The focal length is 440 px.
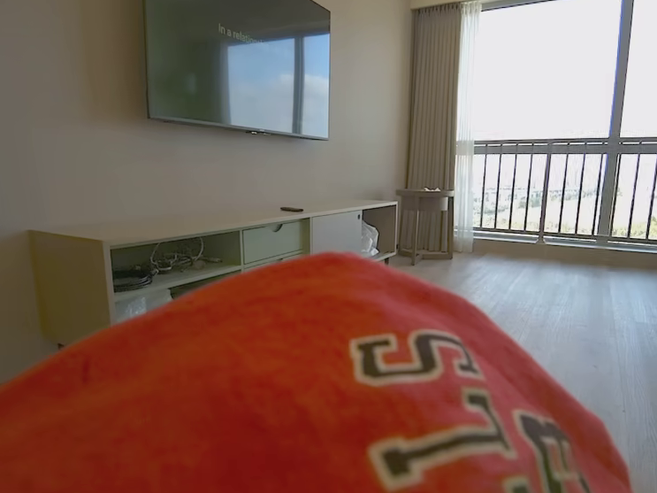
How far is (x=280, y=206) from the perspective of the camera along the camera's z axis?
2.292 meters

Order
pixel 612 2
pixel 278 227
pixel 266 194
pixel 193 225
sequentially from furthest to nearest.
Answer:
pixel 612 2
pixel 266 194
pixel 278 227
pixel 193 225

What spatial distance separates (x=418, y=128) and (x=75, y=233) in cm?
270.5

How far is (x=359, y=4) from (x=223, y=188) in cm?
163.7

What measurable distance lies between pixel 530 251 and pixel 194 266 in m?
2.649

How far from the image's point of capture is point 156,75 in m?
1.526

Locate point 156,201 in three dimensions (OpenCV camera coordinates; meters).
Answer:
(-0.668, -0.174, 1.696)

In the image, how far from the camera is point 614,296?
233.7 cm

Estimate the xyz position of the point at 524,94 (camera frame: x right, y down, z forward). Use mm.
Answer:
(1474, -1140, 3204)

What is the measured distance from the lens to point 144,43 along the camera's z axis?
1488 millimetres

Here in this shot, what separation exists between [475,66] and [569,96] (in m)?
0.709

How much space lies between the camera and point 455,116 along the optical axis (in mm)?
3240

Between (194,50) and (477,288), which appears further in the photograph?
(477,288)

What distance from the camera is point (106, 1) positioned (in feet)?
4.689

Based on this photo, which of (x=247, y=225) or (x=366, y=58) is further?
(x=366, y=58)

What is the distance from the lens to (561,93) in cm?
308.3

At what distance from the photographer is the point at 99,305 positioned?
4.039 ft

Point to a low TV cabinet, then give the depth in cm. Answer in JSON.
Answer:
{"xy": [210, 249], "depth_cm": 168.7}
